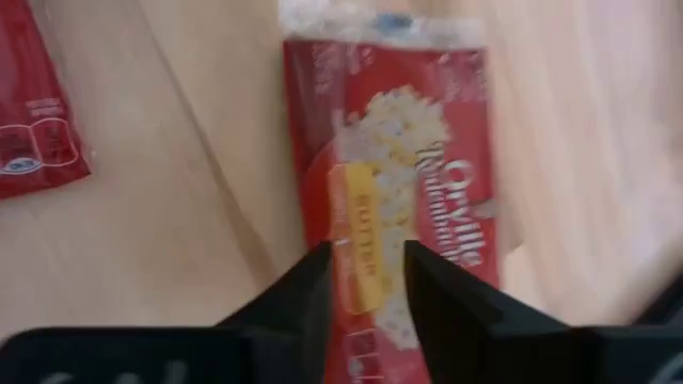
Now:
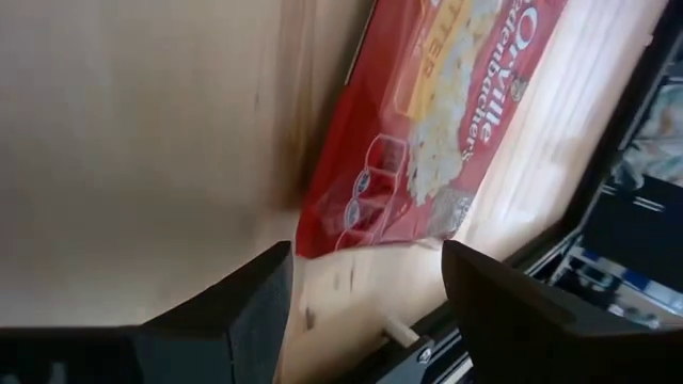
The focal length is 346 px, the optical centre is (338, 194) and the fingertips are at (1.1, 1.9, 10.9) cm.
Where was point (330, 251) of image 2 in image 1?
out of view
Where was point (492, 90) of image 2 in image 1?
[454, 230]
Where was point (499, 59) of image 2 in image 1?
[443, 210]
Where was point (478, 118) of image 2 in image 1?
[453, 257]
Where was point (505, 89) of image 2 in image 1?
[471, 218]
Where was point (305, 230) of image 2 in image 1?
out of view
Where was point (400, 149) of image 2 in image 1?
[371, 335]
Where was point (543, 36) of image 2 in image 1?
[483, 161]
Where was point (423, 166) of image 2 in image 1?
[411, 326]
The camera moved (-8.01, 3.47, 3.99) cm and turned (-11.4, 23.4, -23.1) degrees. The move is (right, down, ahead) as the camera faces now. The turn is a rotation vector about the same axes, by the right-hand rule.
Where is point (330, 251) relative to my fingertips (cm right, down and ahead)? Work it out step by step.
In image 1: out of view, so can't triangulate
Depth by eye ≈ 11.3 cm
Right of the camera = (x − centre x) × depth / focal length = (330 − 338) × 11.3 / 346 = -0.3 cm
Down from the camera = (y − centre y) × depth / focal length = (251 − 194) × 11.3 / 346 = 1.9 cm
Offset = (right, down, depth) − fingertips = (-0.3, 1.9, 11.3) − (1.1, 1.9, 10.9) = (-1.4, 0.0, 0.4) cm
Between the fingers? yes
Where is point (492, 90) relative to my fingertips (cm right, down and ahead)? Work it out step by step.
In image 1: (454, 230)
Lens distortion: small
Corrected for the turn = (454, 230) rotated by (11.4, -23.4, 23.1) degrees = (303, 175)
Parallax in x = 303 − 492 = -189 px
Pixels from centre = 303 − 338 = -35 px
Depth = (focal length × move right − pixels from centre × move ahead) / parallax = (346 × (-8.01) − (-35) × 3.99) / (-189) = (-2771.46 − (-139.65)) / (-189) = -2631.81 / (-189) = 13.9 cm
Right of the camera = (x − centre x) × depth / focal length = (492 − 338) × 13.9 / 346 = 6.2 cm
Down from the camera = (y − centre y) × depth / focal length = (90 − 194) × 13.9 / 346 = -4.2 cm
Offset = (right, down, depth) − fingertips = (6.2, -4.2, 13.9) − (1.1, 1.9, 10.9) = (5.1, -6.1, 3.0) cm
Between the fingers? no
